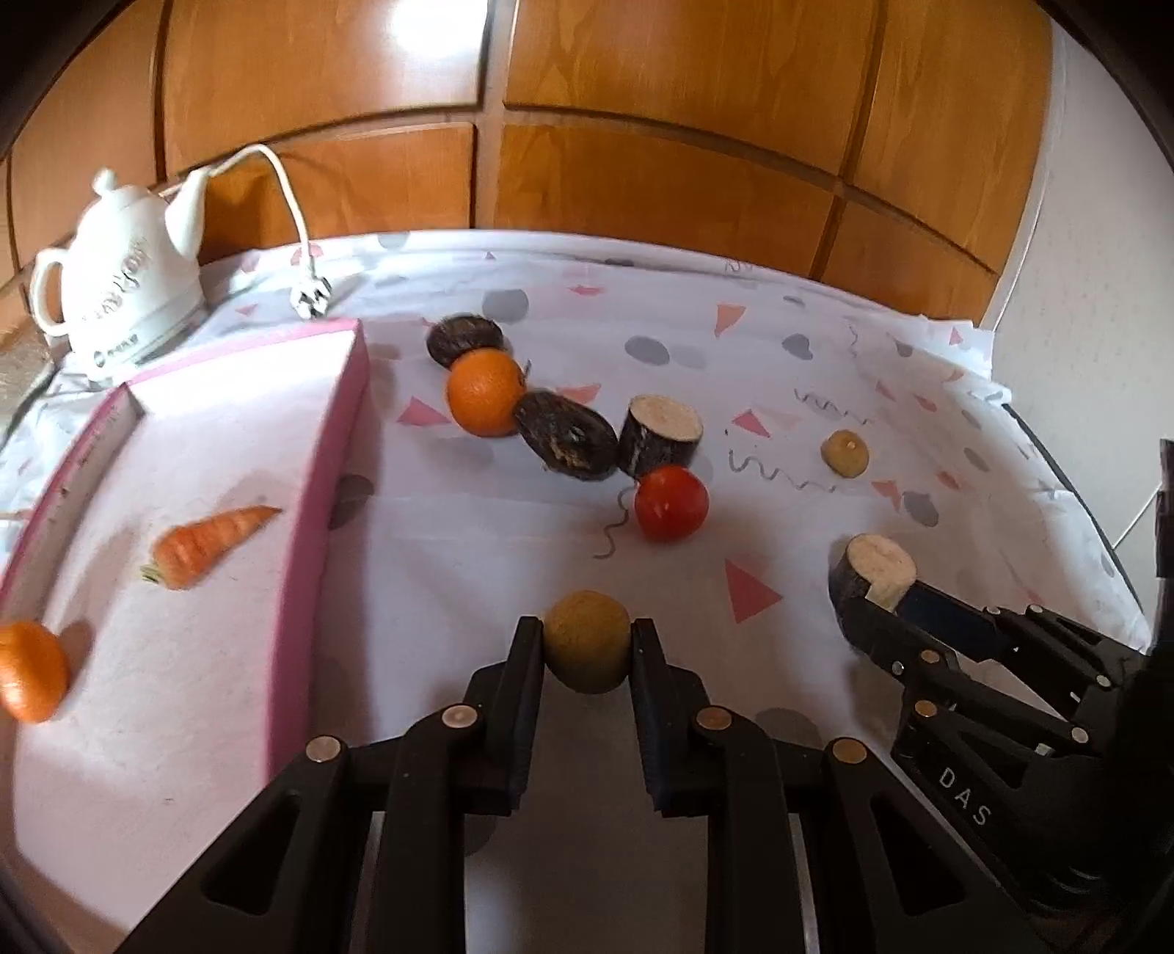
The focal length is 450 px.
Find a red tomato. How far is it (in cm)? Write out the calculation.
Position in the image: (670, 498)
Edges: (655, 469), (686, 536)
Size in the image = √((686 - 655)² + (536 - 469)²) = 74 px
Physical size ≈ 2.8 cm
Depth = focal length · physical size / size in the image = 450 · 2.8 / 74 = 17.0 cm
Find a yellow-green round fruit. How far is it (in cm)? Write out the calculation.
Position in the image: (585, 627)
Edges: (587, 590), (587, 693)
Size in the image = 693 - 590 = 103 px
Physical size ≈ 2.7 cm
Depth = focal length · physical size / size in the image = 450 · 2.7 / 103 = 11.8 cm
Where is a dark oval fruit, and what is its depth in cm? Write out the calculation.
Position in the image: (564, 432)
Edges: (514, 412), (616, 460)
Size in the image = √((616 - 514)² + (460 - 412)²) = 113 px
Physical size ≈ 4.6 cm
Depth = focal length · physical size / size in the image = 450 · 4.6 / 113 = 18.3 cm
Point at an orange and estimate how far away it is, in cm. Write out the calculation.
Position in the image: (486, 382)
Edges: (473, 434), (496, 349)
Size in the image = √((496 - 473)² + (434 - 349)²) = 88 px
Physical size ≈ 3.9 cm
Depth = focal length · physical size / size in the image = 450 · 3.9 / 88 = 19.9 cm
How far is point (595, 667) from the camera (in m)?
0.109
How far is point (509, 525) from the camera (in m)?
0.167
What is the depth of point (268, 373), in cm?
20.3
